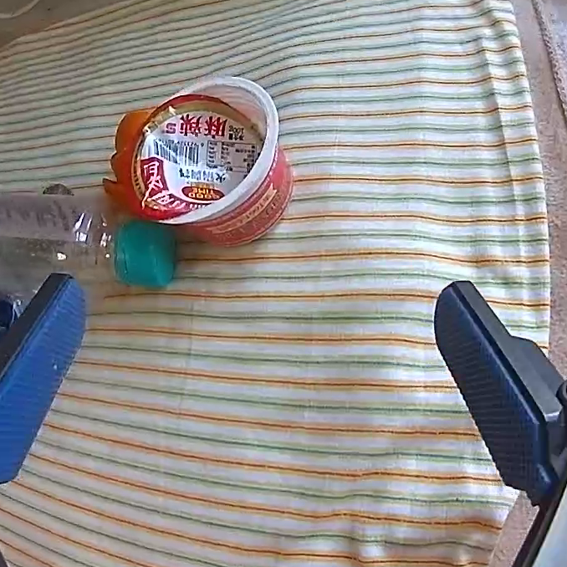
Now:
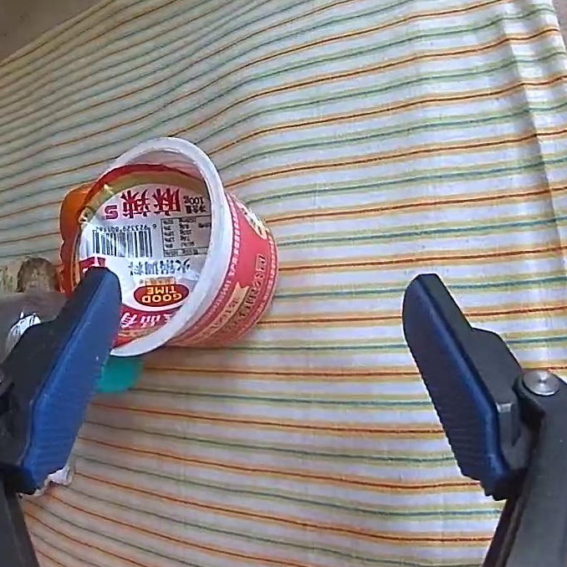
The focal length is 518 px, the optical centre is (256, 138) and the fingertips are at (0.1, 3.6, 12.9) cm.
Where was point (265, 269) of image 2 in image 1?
[288, 182]
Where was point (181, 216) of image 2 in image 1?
[224, 140]
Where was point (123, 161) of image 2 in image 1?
[188, 91]
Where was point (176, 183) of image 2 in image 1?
[226, 114]
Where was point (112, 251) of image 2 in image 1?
[168, 157]
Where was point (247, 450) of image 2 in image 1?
[258, 320]
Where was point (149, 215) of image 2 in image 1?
[199, 136]
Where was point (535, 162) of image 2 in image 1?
[496, 125]
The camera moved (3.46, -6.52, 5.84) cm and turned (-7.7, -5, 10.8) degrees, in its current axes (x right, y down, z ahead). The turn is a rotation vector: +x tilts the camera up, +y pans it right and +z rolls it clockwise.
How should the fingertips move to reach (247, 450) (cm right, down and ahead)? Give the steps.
Match in image 1: (258, 320)
Lens distortion: too large to triangulate
Depth by eye ≈ 16.0 cm
Right of the camera ≈ -0.3 cm
Down from the camera ≈ 11.1 cm
From the fingertips = (right, down, depth) - fingertips = (-0.3, 11.1, 16.0) - (0.1, 3.6, 12.9) = (-0.4, 7.5, 3.1) cm
If I closed now, would that point be between the fingertips? no
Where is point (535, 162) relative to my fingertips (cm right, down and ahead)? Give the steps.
Match in image 1: (496, 125)
Lens distortion: large, but it has little effect on this depth
Without the rotation = (496, 125) rotated by (7.7, 5, -10.8) degrees = (544, 0)
Disparity in y = 0 - 162 = -162 px
Pixels from centre = 0 - 138 = -138 px
Depth = (focal length * move down - pixels from centre * move ahead) / disparity = (518 * (-6.52) - (-138) * 5.84) / (-162) = (-3377.36 - (-805.92)) / (-162) = -2571.44 / (-162) = 15.9 cm
Right of the camera ≈ 9.6 cm
Down from the camera ≈ 0.8 cm
From the fingertips = (right, down, depth) - fingertips = (9.6, 0.8, 15.9) - (0.1, 3.6, 12.9) = (9.5, -2.8, 3.0) cm
If I closed now, would that point be between the fingertips? no
